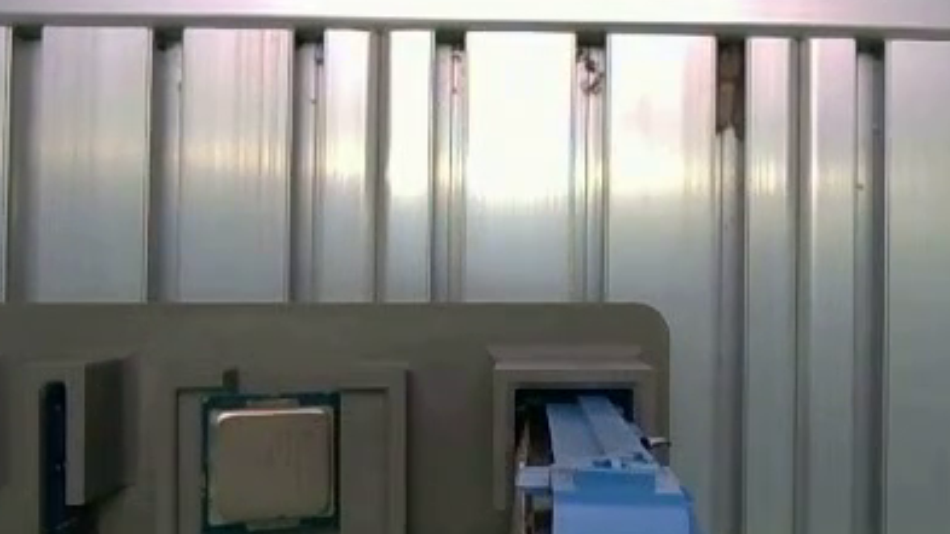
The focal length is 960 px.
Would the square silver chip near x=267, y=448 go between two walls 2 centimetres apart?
No
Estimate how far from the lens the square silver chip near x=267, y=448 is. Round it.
25 centimetres
